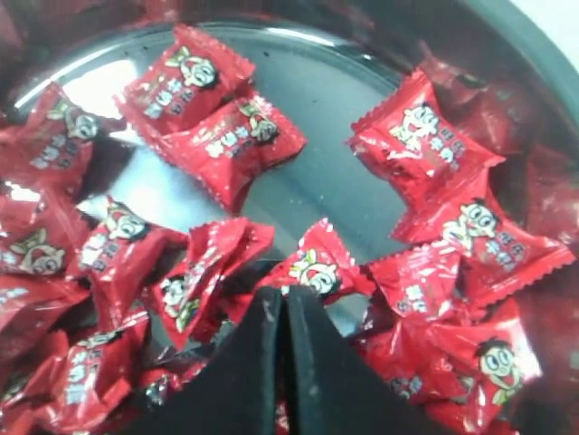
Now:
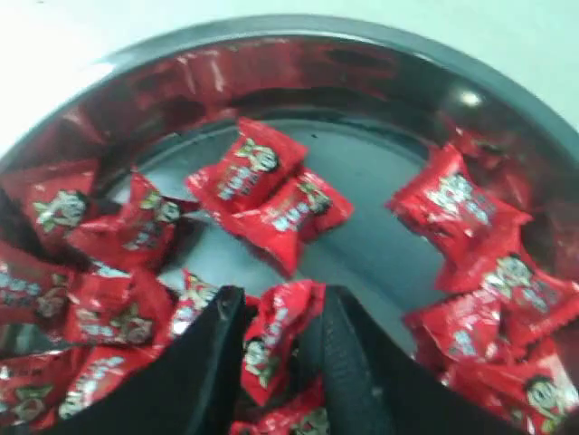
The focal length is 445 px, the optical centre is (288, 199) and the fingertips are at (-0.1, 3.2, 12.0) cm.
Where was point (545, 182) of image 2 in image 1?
[526, 123]
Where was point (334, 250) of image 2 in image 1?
[281, 185]
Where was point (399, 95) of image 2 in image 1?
[370, 12]
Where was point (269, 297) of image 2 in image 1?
[199, 234]
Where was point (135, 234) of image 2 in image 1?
[42, 148]
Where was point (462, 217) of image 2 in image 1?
[425, 154]
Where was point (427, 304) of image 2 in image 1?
[380, 254]
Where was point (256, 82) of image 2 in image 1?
out of view
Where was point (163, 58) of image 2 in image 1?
out of view
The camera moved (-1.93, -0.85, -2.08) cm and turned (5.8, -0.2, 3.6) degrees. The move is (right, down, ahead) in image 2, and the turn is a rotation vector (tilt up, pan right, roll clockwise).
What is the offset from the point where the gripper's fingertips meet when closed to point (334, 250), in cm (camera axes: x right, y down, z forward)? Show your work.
Same point in image 1: (281, 185)
Lens distortion: small
With the camera's turn undone = (281, 185) rotated by (-5.8, 0.2, -3.6) degrees = (283, 230)
Parallax in x = 283 - 334 = -51 px
Pixels from centre = 283 - 288 = -5 px
Depth = (focal length * move right - pixels from centre * move ahead) / parallax = (445 * (-1.93) - (-5) * (-2.08)) / (-51) = (-858.85 - 10.4) / (-51) = -869.25 / (-51) = 17.0 cm
Right of the camera = (x - centre x) * depth / focal length = (334 - 288) * 17.0 / 445 = 1.8 cm
Down from the camera = (y - centre y) * depth / focal length = (250 - 199) * 17.0 / 445 = 1.9 cm
From the fingertips = (right, down, depth) - fingertips = (1.8, 1.9, 17.0) - (-0.1, 3.2, 12.0) = (1.9, -1.3, 5.0) cm
Between the fingers? no
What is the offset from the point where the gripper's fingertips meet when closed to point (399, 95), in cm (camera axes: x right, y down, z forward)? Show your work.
Same point in image 1: (370, 12)
Lens distortion: small
With the camera's turn undone = (370, 12) rotated by (-5.8, 0.2, -3.6) degrees = (358, 58)
Parallax in x = 358 - 399 = -41 px
Pixels from centre = 358 - 288 = 70 px
Depth = (focal length * move right - pixels from centre * move ahead) / parallax = (445 * (-1.93) - 70 * (-2.08)) / (-41) = (-858.85 - (-145.6)) / (-41) = -713.25 / (-41) = 17.4 cm
Right of the camera = (x - centre x) * depth / focal length = (399 - 288) * 17.4 / 445 = 4.3 cm
Down from the camera = (y - centre y) * depth / focal length = (95 - 199) * 17.4 / 445 = -4.1 cm
From the fingertips = (right, down, depth) - fingertips = (4.3, -4.1, 17.4) - (-0.1, 3.2, 12.0) = (4.4, -7.3, 5.4) cm
Between the fingers? no
